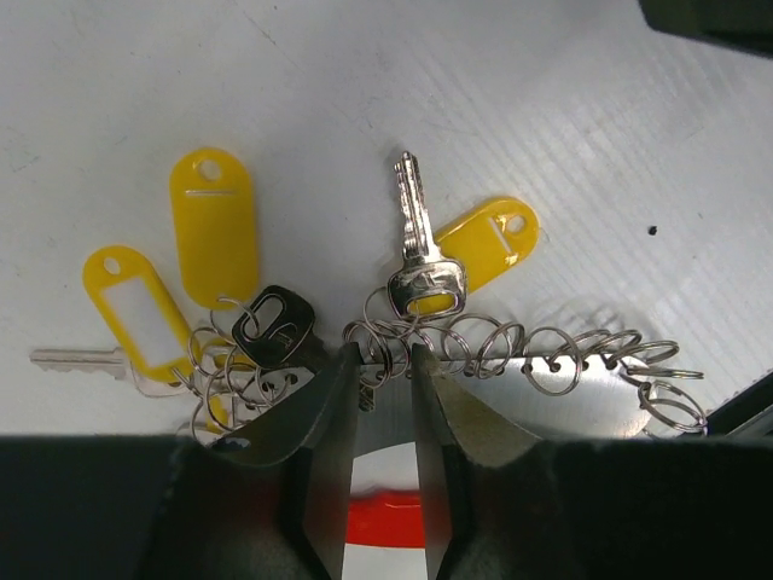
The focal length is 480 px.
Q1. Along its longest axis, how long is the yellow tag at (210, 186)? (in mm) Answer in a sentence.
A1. End to end, the yellow tag at (210, 186) spans about 47 mm.

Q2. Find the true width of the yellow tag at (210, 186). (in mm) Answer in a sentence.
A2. Width-wise, the yellow tag at (210, 186) comes in at 23 mm.

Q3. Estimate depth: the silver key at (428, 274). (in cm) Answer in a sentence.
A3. The silver key at (428, 274) sits 14.0 cm from the camera.

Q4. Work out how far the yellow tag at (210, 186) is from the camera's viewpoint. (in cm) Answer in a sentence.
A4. From the lens, the yellow tag at (210, 186) is about 13.2 cm away.

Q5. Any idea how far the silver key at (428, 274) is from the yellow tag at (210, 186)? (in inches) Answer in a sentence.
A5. The actual distance between the silver key at (428, 274) and the yellow tag at (210, 186) is close to 2.6 in.

